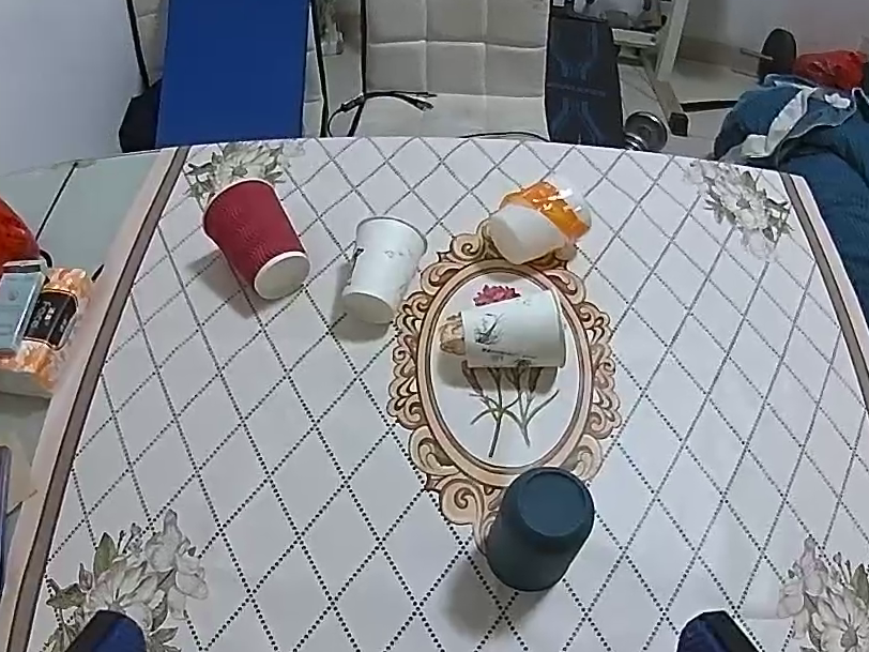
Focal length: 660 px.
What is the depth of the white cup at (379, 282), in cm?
64.8
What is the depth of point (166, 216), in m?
0.727
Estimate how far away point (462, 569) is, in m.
0.520
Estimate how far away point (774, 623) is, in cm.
48.4
